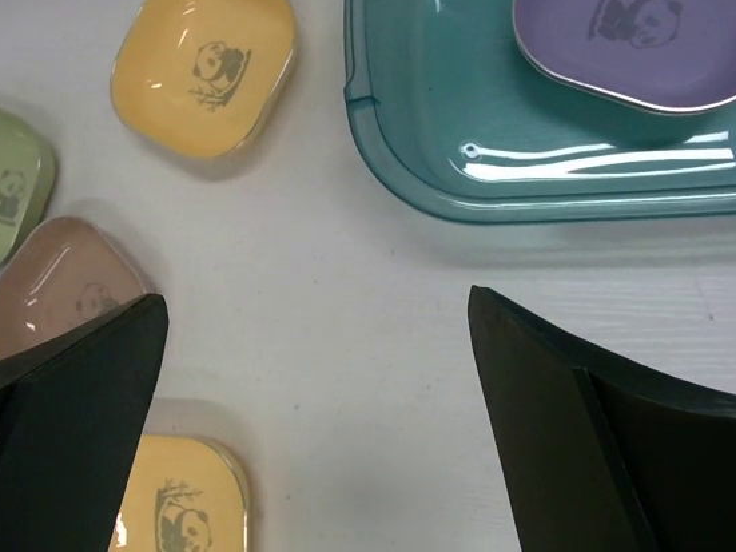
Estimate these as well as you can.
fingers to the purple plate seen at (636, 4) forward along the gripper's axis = 24.8 cm.
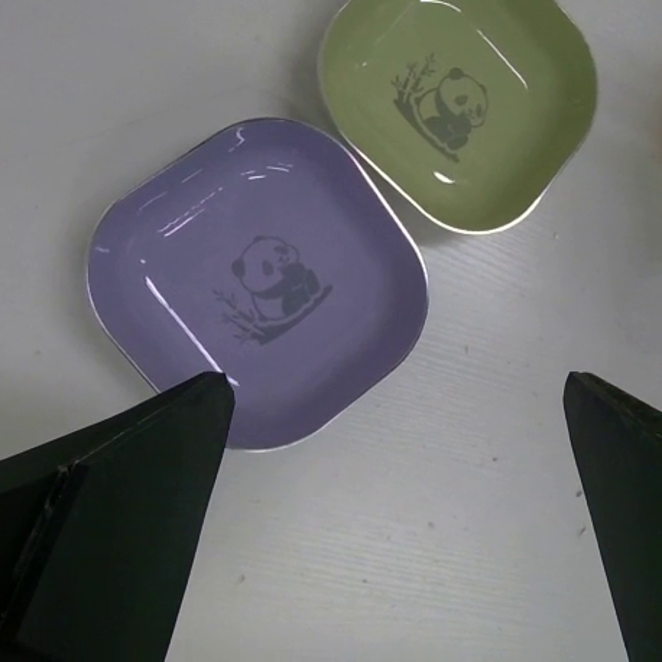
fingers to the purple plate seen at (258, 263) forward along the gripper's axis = 13.1 cm.
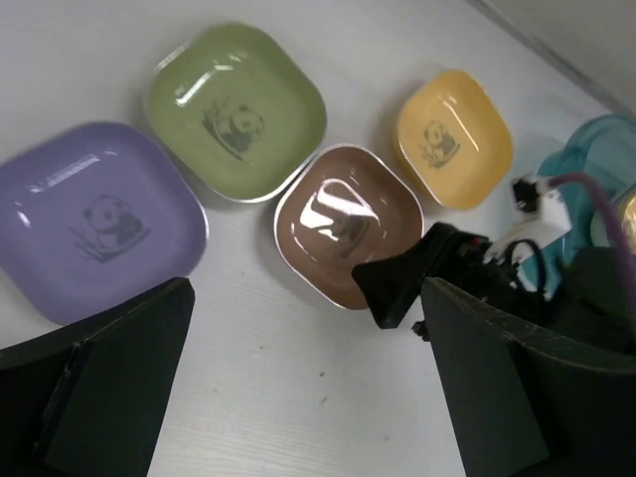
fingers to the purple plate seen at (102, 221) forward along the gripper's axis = 14.0 cm.
